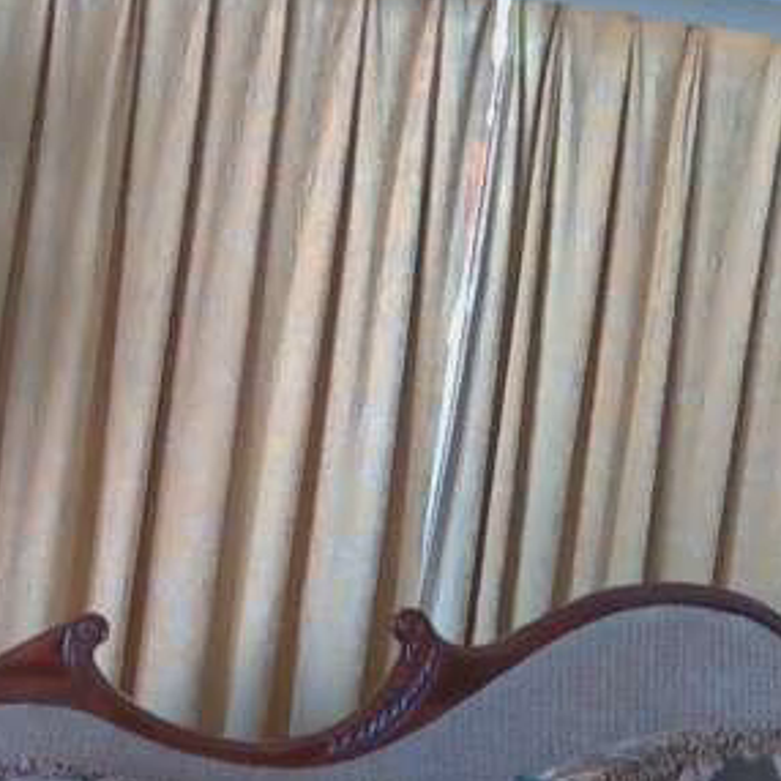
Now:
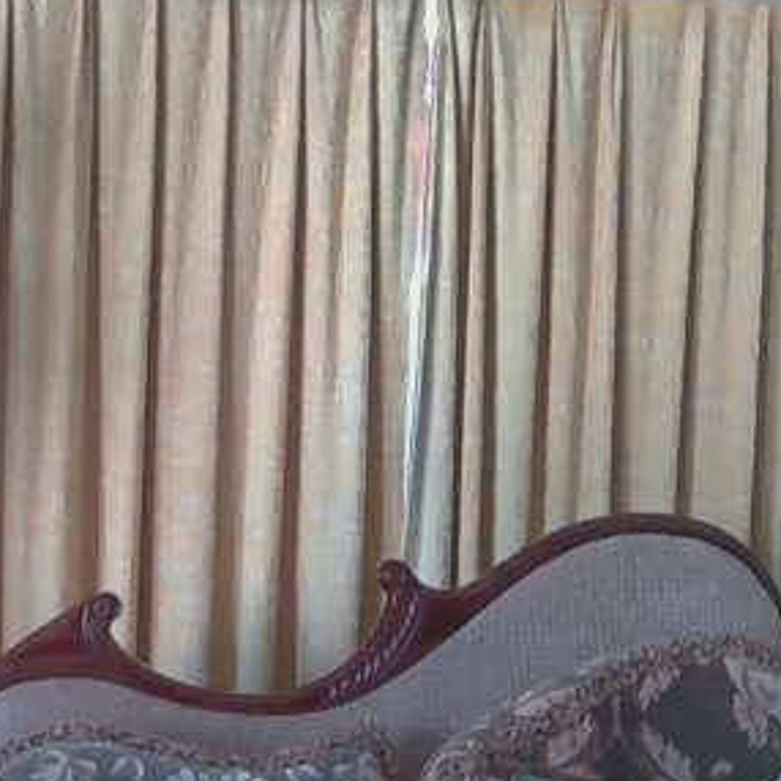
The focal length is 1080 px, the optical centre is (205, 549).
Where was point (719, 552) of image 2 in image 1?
[768, 634]
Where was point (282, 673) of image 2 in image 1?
[276, 721]
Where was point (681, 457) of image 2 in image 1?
[723, 526]
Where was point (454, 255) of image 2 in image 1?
[502, 287]
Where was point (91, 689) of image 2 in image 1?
[67, 719]
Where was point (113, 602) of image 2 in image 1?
[100, 624]
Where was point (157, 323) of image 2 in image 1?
[177, 329]
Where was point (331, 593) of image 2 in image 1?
[338, 639]
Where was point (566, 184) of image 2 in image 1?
[627, 224]
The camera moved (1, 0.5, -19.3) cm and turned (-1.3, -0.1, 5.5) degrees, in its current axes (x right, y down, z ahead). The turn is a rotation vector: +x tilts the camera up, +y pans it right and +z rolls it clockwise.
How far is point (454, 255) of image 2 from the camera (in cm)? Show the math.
In image 1: (502, 287)
Lens distortion: small
With the camera's turn undone = (502, 287) rotated by (1.3, 0.1, -5.5) degrees = (478, 233)
Disparity in x = 478 - 454 = 24 px
Pixels from centre = 478 - 205 = 273 px
Depth = (focal length × move right - pixels from centre × move ahead) / disparity = (1080 × 1 - 273 × (-19.3)) / 24 = (1080 - (-5268.9)) / 24 = 6348.9 / 24 = 264.5 cm
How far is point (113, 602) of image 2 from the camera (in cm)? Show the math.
In image 1: (100, 624)
Lens distortion: small
With the camera's turn undone = (100, 624) rotated by (1.3, 0.1, -5.5) degrees = (109, 609)
Disparity in y = 609 - 602 = 7 px, too small to triangulate
Depth by eye ≈ 206.0 cm
